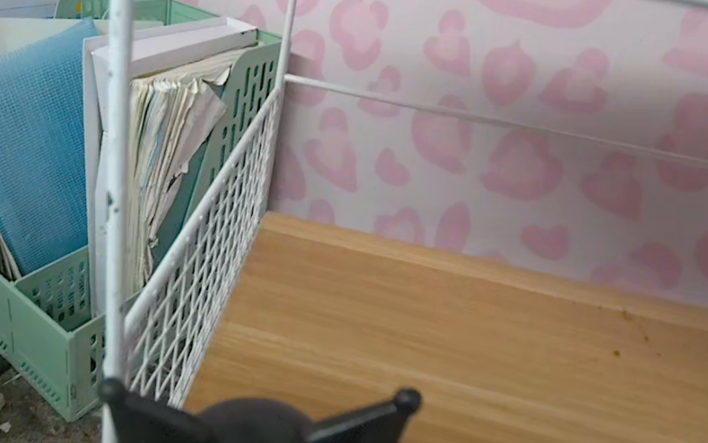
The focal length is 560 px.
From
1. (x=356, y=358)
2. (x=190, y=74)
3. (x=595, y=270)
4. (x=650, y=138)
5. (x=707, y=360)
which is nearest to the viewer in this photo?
(x=356, y=358)

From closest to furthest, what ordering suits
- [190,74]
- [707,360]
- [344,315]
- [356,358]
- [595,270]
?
1. [356,358]
2. [344,315]
3. [707,360]
4. [190,74]
5. [595,270]

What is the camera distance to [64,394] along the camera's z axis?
43.9 cm

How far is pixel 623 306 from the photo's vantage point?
0.32m

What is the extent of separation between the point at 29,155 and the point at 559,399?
16.89 inches

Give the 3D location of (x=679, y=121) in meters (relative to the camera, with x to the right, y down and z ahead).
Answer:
(0.219, -0.067, 0.437)

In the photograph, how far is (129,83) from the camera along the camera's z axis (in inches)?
3.71

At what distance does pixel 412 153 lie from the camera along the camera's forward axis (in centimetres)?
54.2

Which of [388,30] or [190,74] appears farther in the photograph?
[388,30]

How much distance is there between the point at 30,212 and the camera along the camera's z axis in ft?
1.51

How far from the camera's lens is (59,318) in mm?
502

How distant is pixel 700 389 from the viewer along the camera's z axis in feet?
0.90

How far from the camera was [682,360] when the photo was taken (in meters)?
0.29

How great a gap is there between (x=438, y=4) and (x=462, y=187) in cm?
15.0

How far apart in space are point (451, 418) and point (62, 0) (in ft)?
1.78

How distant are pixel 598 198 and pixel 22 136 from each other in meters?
0.47

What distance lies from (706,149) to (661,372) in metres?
0.22

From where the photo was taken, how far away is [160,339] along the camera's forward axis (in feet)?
0.53

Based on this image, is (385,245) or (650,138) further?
(650,138)

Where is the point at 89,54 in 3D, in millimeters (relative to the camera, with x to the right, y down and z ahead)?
(-214, -126, 414)

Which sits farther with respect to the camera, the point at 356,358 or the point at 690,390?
the point at 690,390

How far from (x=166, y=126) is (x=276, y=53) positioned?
150mm

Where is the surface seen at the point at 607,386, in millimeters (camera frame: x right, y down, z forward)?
(101, 62, 261)
